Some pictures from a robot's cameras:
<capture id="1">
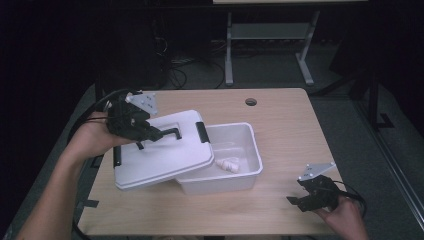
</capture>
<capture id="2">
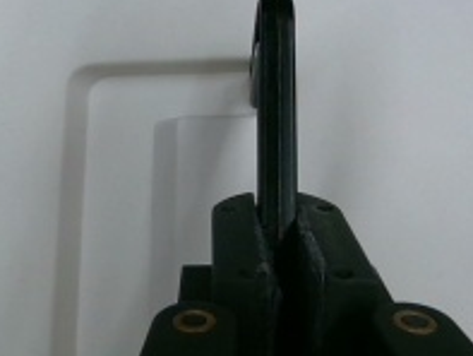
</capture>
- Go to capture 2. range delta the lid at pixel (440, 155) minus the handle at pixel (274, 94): 69 mm
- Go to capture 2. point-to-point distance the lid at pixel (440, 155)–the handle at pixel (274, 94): 93 mm
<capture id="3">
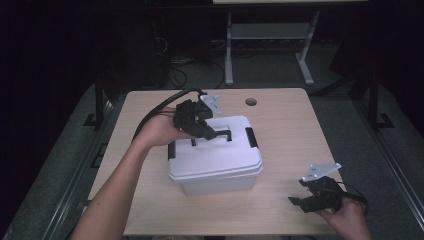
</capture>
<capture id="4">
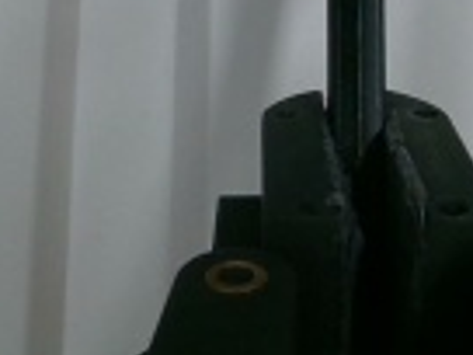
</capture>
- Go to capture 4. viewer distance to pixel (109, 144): 189 mm
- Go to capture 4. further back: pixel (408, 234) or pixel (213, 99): pixel (213, 99)
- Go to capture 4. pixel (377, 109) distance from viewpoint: 105 mm
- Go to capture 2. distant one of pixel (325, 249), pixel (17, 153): pixel (17, 153)
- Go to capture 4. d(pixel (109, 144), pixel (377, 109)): 98 mm
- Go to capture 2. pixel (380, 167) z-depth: 181 mm
